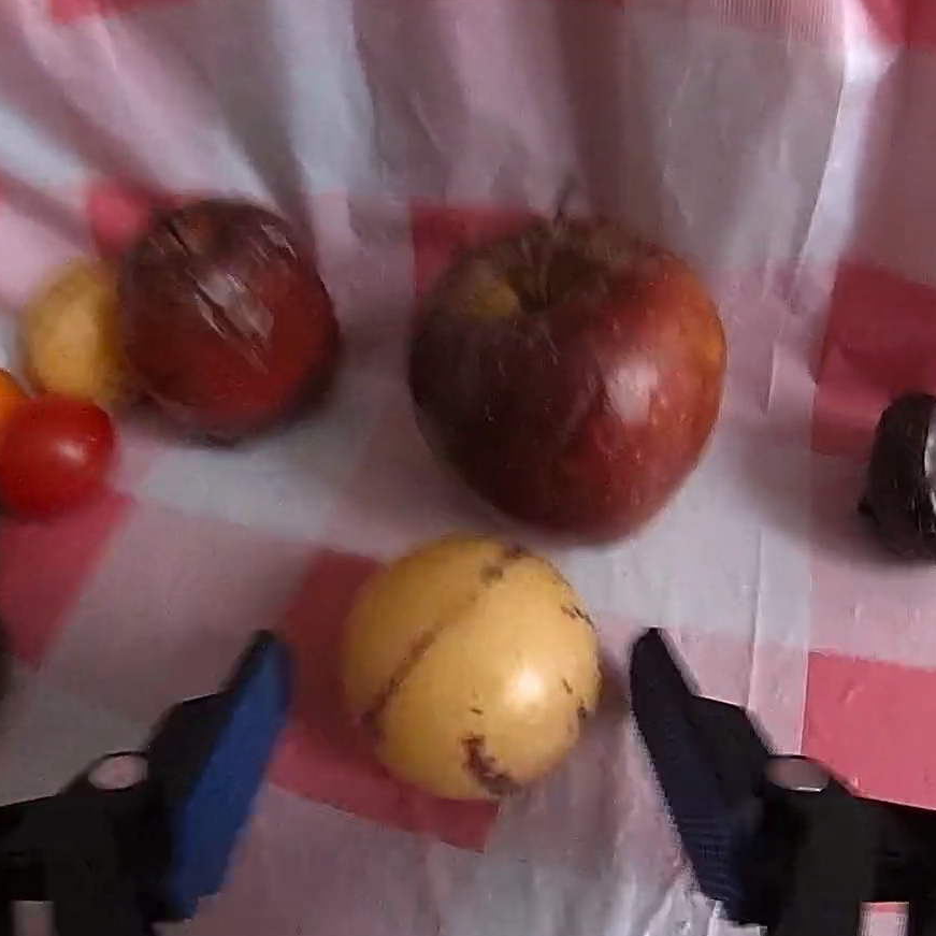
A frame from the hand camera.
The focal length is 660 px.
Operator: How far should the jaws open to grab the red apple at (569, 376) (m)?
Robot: 0.06 m
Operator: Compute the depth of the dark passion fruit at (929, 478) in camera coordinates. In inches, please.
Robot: 5 in
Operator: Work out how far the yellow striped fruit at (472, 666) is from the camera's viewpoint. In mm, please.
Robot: 88 mm
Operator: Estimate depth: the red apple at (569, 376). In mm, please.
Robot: 108 mm
